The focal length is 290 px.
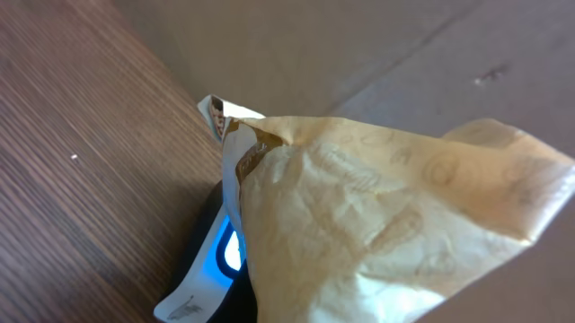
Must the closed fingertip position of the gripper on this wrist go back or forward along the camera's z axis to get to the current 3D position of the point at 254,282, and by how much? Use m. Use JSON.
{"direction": "back", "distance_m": 0.025}

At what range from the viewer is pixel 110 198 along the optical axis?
0.710 feet

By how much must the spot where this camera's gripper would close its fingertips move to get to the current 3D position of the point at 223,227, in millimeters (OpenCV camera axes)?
(-39, 8, 90)

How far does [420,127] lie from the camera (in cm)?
23.4

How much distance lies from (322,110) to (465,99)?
11.3 centimetres

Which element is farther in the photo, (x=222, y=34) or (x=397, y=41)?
(x=222, y=34)

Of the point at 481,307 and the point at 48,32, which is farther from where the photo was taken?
the point at 481,307

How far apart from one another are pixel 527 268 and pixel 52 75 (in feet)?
1.382

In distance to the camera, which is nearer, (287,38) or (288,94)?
(287,38)

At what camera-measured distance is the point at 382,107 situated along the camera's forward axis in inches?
9.51

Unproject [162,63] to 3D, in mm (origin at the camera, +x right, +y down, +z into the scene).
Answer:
(-132, -105, 313)

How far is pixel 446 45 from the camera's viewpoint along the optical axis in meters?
0.202

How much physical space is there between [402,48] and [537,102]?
3.76 inches

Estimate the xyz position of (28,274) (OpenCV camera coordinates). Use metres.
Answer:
(-0.150, 0.067, 0.169)

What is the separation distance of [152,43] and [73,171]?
0.174 m

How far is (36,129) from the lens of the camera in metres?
0.206

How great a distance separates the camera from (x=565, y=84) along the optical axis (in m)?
0.182

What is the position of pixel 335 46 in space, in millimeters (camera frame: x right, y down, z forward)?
(41, -94, 238)

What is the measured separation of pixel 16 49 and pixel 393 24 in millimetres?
287

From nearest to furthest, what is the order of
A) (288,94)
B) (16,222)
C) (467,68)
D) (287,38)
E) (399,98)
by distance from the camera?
(16,222), (467,68), (399,98), (287,38), (288,94)

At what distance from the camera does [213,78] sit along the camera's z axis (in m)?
0.312

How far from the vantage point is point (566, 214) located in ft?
0.694

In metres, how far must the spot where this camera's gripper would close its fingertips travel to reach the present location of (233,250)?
0.098

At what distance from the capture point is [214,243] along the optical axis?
0.180 m

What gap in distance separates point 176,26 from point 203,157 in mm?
144

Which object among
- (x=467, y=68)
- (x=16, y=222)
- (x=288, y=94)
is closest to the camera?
(x=16, y=222)

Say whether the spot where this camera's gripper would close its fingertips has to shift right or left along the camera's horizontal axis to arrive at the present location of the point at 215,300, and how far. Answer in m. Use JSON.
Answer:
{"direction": "left", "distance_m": 0.042}
